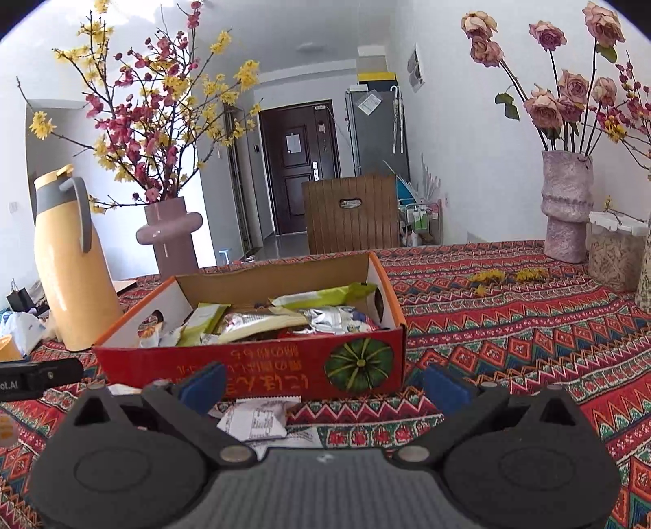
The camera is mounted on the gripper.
### Estimate, in the real 3D scene, the distance from the spot at (226, 224) to the spot at (445, 136). Use cm. A rough figure will do. Say it as you would aloud.
Two hundred forty-one centimetres

### Is the distance from the camera to the spot at (558, 420) smaller than the distance from the camera to the spot at (527, 173)?
Yes

### Range to the spot at (94, 239)? Use cm. A rough figure will do. Say it as you would aloud.
Thirty-nine centimetres

